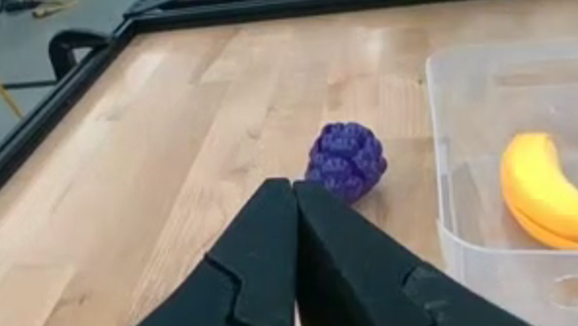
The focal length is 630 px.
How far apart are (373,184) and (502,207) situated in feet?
0.25

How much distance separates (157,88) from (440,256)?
1.117ft

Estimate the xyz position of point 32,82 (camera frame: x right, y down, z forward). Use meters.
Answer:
(-1.146, -0.356, 2.719)

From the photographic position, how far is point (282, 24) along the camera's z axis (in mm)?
691

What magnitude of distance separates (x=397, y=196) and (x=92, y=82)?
14.38 inches

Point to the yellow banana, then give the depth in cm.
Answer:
[555, 194], 34.0 cm

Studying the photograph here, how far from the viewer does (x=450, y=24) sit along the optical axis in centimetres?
62.4

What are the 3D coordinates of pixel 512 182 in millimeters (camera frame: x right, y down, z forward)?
(122, 10, 359)

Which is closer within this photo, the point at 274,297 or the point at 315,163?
the point at 274,297

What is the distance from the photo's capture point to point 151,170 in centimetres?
47.9

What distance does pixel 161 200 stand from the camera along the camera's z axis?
1.461ft

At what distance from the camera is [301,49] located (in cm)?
62.7

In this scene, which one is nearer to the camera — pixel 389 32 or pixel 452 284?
pixel 452 284

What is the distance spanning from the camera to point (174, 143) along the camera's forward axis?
509 millimetres

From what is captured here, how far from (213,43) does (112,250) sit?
32.9 cm

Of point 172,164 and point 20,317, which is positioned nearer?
point 20,317

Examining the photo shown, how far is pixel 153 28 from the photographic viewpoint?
2.417 ft

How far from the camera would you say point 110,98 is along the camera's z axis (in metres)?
0.60
